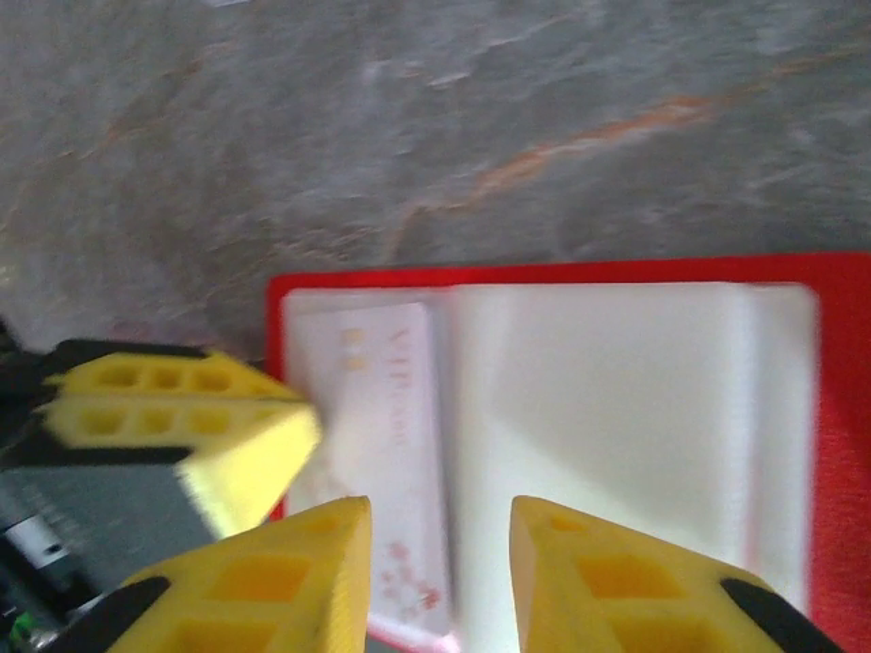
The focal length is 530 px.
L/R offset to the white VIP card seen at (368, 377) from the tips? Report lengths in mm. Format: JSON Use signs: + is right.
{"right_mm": -21}
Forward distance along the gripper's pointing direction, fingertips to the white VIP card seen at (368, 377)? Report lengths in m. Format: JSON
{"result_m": 0.057}
